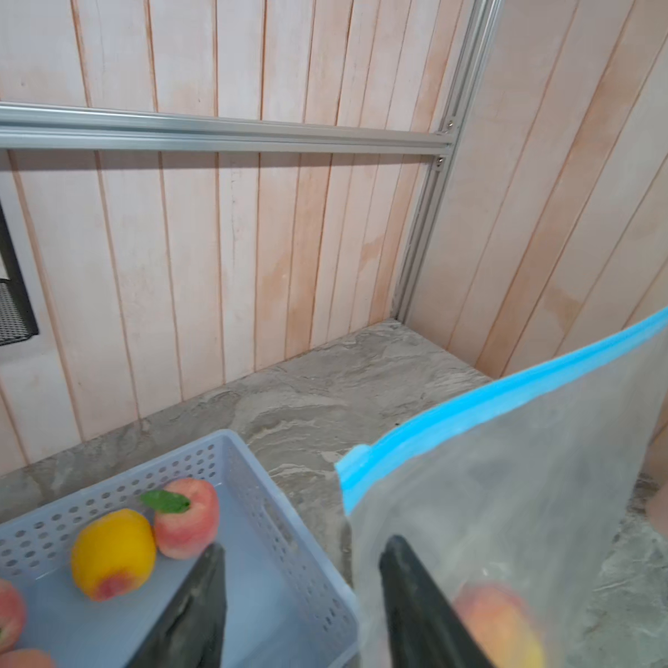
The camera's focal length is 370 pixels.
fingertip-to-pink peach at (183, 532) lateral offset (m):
left 0.122
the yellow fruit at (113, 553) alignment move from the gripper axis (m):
left 0.179; down 0.232
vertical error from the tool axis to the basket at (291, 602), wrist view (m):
down 0.313
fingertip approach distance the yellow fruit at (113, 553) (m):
0.165
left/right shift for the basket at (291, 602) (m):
left 0.015
